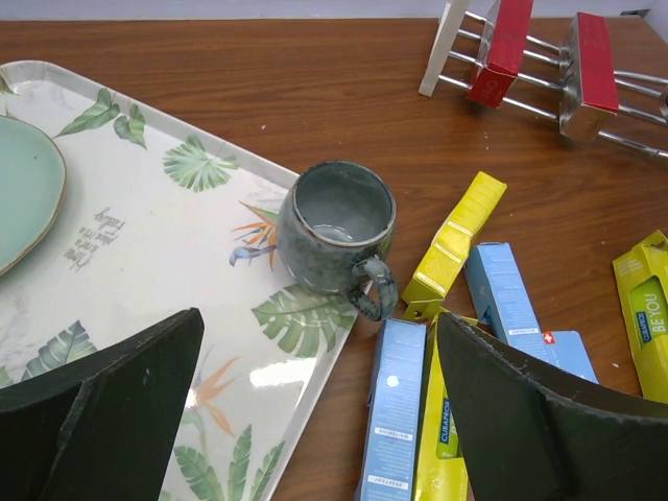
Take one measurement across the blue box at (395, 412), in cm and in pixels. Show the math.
True size ~ 3.5 cm
Edges: (370, 409), (418, 415)
Size in pixels = sqrt((418 - 370)**2 + (415 - 409)**2) = 48 px
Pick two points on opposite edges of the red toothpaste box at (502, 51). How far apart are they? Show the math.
True size ~ 5.0 cm
Edges: (480, 46), (522, 56)
Size in pixels = sqrt((522 - 480)**2 + (56 - 46)**2) = 43 px
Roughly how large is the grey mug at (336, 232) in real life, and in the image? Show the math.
True size ~ 10.6 cm
Edges: (335, 161), (337, 293)
Size in pixels = sqrt((337 - 335)**2 + (293 - 161)**2) = 132 px
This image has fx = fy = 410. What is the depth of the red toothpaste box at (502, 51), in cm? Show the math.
Distance from the camera = focal length * true size / size in pixels = 410 * 5.0 / 43 = 47.7 cm
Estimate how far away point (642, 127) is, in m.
0.558
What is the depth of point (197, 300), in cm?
33.9
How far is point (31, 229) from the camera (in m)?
0.331
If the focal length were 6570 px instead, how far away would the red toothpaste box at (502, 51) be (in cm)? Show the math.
Distance from the camera = focal length * true size / size in pixels = 6570 * 5.0 / 43 = 764.0 cm
